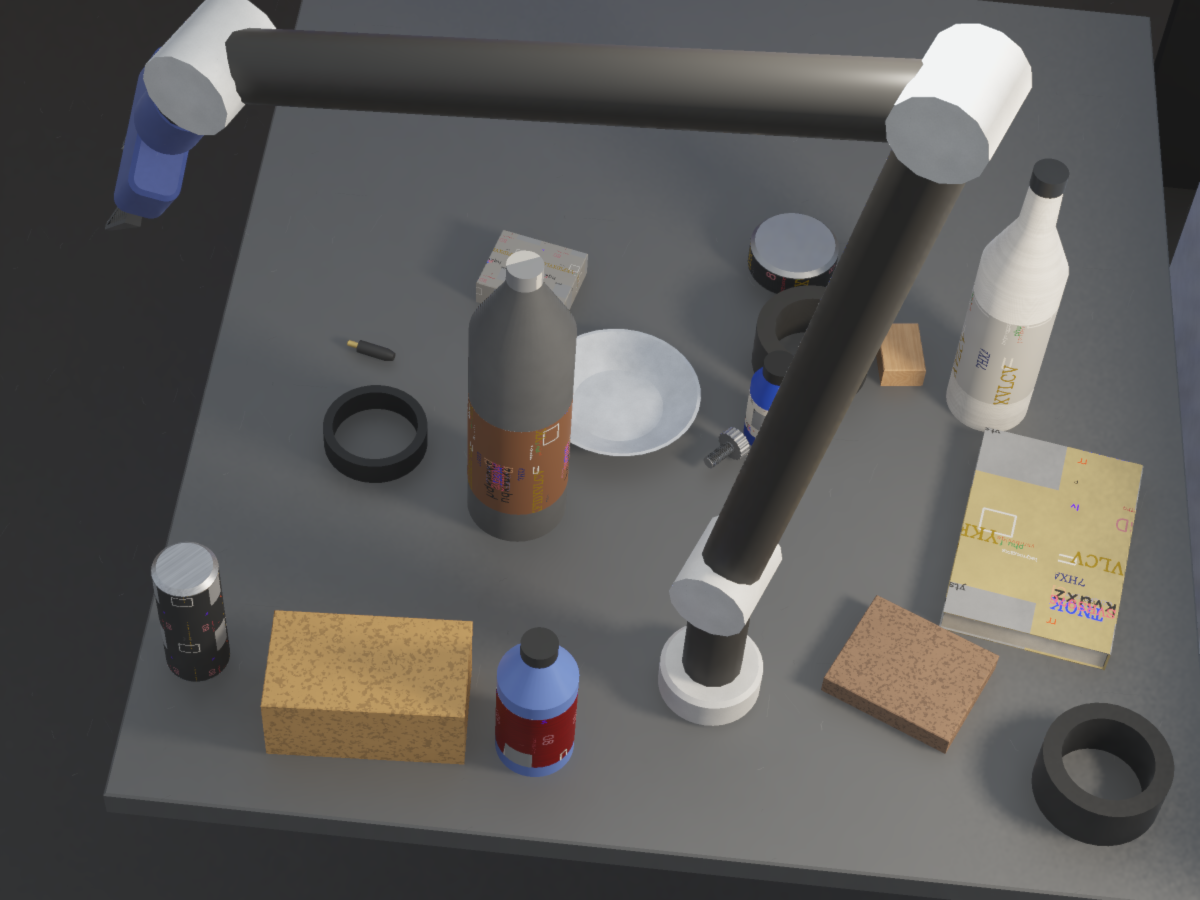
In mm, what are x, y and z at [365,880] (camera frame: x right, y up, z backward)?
(-274, -504, -2784)

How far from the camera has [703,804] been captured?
193.1 centimetres

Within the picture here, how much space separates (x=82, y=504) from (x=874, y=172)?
1237 mm

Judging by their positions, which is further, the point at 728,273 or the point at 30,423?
the point at 30,423

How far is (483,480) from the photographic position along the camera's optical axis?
2.03 metres

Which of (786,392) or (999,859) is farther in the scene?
(999,859)

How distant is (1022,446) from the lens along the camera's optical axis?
214.3 cm

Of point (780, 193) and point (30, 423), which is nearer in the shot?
point (780, 193)

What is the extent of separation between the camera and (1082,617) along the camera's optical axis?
2.03 metres

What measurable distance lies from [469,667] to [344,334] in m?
0.42

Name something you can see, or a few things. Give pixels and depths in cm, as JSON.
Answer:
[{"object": "bolt", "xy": [728, 447], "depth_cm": 213.4}, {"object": "can", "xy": [792, 252], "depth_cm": 226.2}]

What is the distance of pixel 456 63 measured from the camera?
4.939ft

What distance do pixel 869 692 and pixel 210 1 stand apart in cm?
79.8

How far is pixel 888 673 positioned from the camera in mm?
1992

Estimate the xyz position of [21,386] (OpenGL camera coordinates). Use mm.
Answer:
(-781, 86, -3211)

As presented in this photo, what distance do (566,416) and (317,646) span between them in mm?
280

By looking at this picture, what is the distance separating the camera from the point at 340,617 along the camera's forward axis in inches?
76.20

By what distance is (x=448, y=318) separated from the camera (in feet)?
7.34
